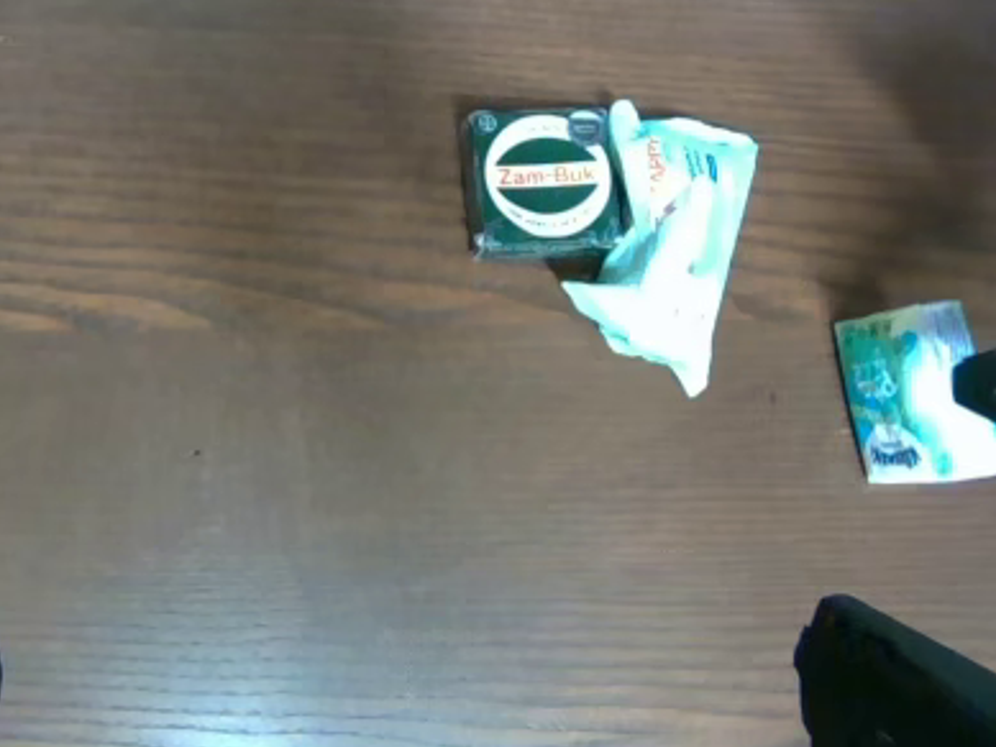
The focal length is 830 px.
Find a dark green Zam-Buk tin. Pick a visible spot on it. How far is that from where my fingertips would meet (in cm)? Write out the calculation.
Where the fingertips would meet: pixel (382, 646), depth ≈ 9.5 cm
Dark green Zam-Buk tin: pixel (546, 198), depth ≈ 36.1 cm
Forward = object depth - fingertip depth = 36.1 - 9.5 = 26.6 cm
Right of the fingertips ≈ 6.8 cm
Down from the fingertips ≈ -10.1 cm
Distance = √(forward² + right² + down²) = √(26.6² + 6.8² + (-10.1)²) = 29.3 cm
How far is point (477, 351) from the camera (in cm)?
37.3
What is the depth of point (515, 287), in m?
0.379
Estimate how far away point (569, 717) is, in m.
0.352
